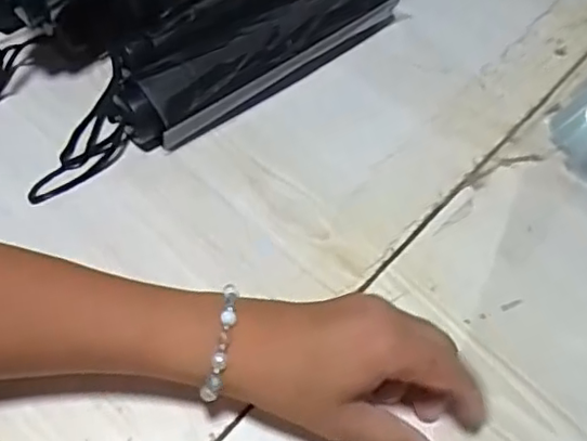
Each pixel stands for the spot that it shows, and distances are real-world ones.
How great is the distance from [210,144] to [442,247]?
17.0 centimetres

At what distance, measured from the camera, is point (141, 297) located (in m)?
0.328

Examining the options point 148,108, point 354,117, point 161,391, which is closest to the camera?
point 161,391

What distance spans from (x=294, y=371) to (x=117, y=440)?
4.32 inches

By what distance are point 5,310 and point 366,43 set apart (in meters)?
0.358

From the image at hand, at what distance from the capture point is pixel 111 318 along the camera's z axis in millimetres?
319

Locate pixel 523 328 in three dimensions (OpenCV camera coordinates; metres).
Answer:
(0.136, 0.064, 0.415)

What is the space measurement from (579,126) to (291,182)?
22.0 cm

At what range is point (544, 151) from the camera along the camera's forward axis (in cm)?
48.6

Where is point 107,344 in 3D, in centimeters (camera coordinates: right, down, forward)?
(-9.3, 6.1, 32.0)

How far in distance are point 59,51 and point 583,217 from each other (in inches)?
15.59

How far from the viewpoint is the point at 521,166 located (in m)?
0.478

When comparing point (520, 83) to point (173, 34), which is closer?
point (173, 34)

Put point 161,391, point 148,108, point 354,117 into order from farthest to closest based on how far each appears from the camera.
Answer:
1. point 354,117
2. point 148,108
3. point 161,391

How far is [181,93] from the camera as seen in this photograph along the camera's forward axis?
43.2cm

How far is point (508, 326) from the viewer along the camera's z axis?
0.415m

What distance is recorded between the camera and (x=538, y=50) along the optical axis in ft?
1.792

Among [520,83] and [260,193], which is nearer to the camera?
[260,193]

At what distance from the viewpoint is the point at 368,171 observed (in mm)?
458

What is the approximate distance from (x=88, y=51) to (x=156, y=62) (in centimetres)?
7.5

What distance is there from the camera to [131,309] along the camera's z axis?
32.3 cm

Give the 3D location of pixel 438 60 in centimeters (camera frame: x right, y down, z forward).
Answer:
(11.5, -12.9, 52.5)

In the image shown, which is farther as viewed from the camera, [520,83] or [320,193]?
[520,83]
